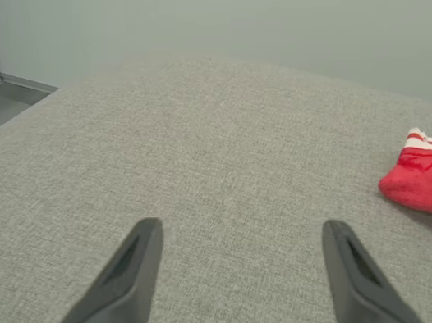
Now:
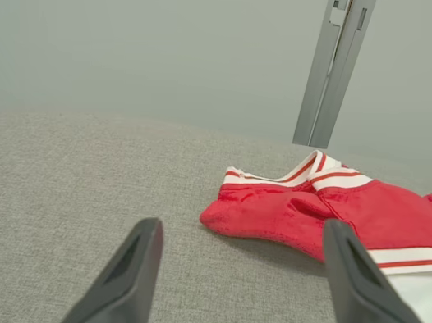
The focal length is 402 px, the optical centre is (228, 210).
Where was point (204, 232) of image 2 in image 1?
[382, 201]
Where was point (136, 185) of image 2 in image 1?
[301, 140]
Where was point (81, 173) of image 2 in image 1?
[241, 121]
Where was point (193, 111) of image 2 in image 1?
[330, 64]
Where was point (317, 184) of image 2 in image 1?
out of view
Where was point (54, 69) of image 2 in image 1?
[191, 13]
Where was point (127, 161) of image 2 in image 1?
[287, 113]
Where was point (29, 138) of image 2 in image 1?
[185, 80]
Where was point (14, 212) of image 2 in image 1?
[180, 156]
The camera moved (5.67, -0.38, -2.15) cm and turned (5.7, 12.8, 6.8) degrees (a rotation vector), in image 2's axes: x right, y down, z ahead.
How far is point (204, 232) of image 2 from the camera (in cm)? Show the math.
Same point in image 1: (382, 201)
Lens distortion: small
With the camera's turn undone = (382, 201) rotated by (-5.7, -12.8, -6.8) degrees = (286, 228)
Parallax in x = 286 - 204 = 82 px
Pixels from centre = 286 - 228 = 58 px
Depth = (focal length * move right - pixels from centre * move ahead) / parallax = (402 * 5.67 - 58 * (-2.15)) / 82 = (2279.34 - (-124.7)) / 82 = 2404.04 / 82 = 29.3 cm
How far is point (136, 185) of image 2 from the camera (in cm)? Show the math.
Same point in image 1: (301, 140)
Lens distortion: small
With the camera's turn undone = (301, 140) rotated by (-5.7, -12.8, -6.8) degrees = (204, 179)
Parallax in x = 204 - 136 = 68 px
Pixels from centre = 204 - 228 = -24 px
Depth = (focal length * move right - pixels from centre * move ahead) / parallax = (402 * 5.67 - (-24) * (-2.15)) / 68 = (2279.34 - 51.6) / 68 = 2227.74 / 68 = 32.8 cm
